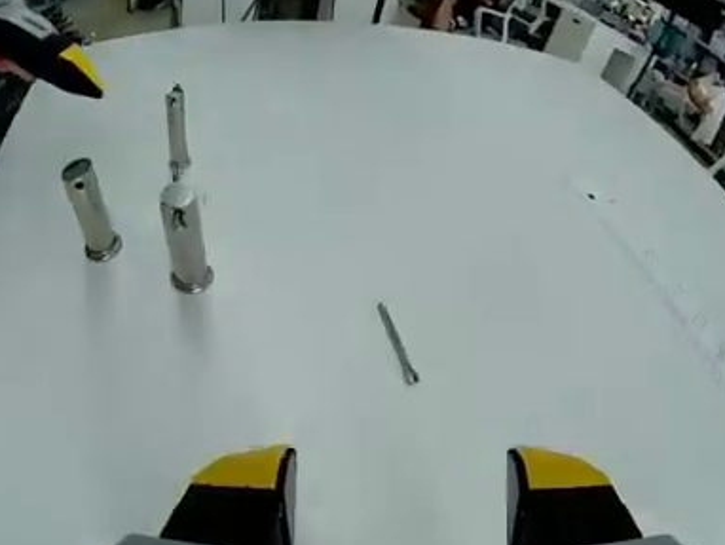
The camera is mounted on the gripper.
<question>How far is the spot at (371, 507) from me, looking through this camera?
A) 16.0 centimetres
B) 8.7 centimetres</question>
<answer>A</answer>
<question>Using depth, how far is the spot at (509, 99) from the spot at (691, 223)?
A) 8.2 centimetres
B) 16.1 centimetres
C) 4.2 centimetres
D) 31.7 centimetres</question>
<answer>D</answer>
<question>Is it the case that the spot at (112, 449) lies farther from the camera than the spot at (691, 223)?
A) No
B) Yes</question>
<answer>A</answer>
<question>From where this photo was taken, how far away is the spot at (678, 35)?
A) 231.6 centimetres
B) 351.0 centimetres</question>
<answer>A</answer>
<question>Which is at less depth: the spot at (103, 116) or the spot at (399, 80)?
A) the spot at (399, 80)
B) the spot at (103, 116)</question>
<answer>B</answer>
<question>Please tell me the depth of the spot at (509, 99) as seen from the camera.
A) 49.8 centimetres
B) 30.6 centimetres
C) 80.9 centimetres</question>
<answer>A</answer>
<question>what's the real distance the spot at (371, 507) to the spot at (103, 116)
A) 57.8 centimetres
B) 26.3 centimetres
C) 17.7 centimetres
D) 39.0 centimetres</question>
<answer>D</answer>
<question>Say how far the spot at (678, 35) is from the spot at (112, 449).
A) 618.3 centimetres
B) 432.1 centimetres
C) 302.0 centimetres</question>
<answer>B</answer>
